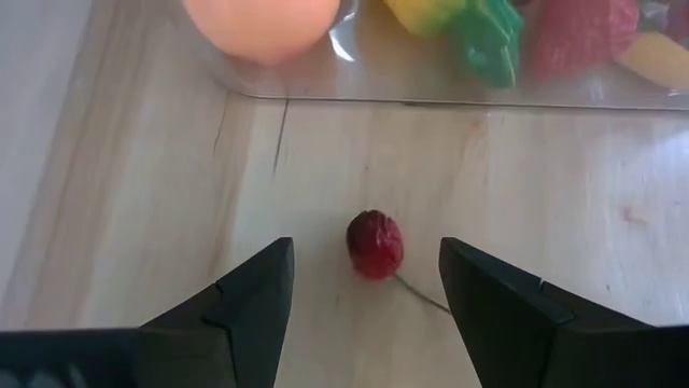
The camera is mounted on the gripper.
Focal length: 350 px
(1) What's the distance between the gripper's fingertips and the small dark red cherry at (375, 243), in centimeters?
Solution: About 0.6 centimeters straight-line.
